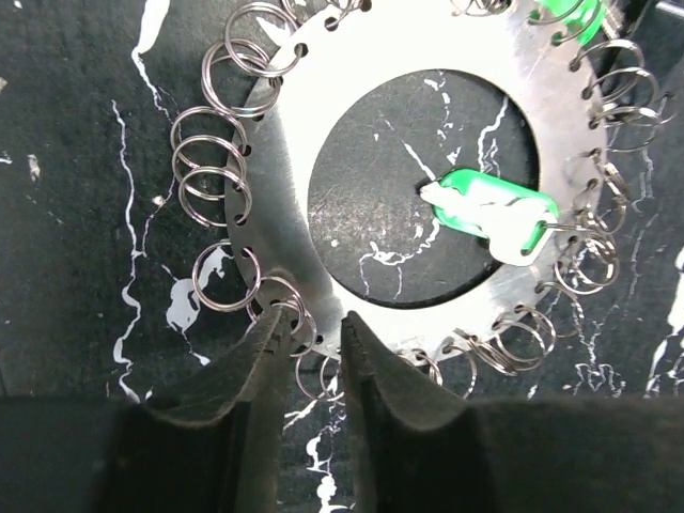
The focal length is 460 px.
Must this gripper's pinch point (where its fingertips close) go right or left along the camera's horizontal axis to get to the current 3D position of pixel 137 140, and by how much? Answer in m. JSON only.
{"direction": "left", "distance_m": 0.054}

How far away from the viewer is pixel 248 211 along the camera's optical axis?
0.500 feet

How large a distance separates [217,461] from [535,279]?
0.505ft

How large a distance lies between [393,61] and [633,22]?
0.286ft

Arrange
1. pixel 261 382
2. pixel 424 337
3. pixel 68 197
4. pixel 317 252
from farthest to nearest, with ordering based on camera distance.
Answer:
pixel 424 337, pixel 317 252, pixel 68 197, pixel 261 382

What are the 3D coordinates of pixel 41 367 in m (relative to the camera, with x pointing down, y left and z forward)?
(0.039, 0.107, 0.157)

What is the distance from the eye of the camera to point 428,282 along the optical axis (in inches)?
7.14

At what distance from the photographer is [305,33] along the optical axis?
0.451ft

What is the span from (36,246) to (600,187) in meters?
0.202

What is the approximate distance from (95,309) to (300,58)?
0.108 metres

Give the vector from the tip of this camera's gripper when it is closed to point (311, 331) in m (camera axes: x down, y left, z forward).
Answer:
(0.010, 0.002, 0.027)

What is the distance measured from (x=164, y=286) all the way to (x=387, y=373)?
9.8 cm

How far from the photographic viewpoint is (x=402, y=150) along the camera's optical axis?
160 millimetres

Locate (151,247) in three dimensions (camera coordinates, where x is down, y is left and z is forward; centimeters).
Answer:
(-0.3, 6.4, 15.2)

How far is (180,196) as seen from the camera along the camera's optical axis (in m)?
0.147

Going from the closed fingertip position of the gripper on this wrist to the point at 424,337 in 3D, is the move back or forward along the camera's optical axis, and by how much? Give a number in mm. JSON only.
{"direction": "forward", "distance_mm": 38}

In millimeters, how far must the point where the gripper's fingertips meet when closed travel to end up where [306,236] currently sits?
30

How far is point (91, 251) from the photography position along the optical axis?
0.484ft

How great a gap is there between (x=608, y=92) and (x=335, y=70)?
10.1 centimetres

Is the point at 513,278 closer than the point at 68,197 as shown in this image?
No

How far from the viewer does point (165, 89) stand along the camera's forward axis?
13.6cm

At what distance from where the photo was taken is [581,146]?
17.3 centimetres

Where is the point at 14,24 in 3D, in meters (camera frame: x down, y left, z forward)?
(-0.064, 0.090, 0.122)

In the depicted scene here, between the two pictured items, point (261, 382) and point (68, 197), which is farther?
point (68, 197)

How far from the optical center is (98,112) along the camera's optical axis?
0.441ft

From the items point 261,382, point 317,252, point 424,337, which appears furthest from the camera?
point 424,337
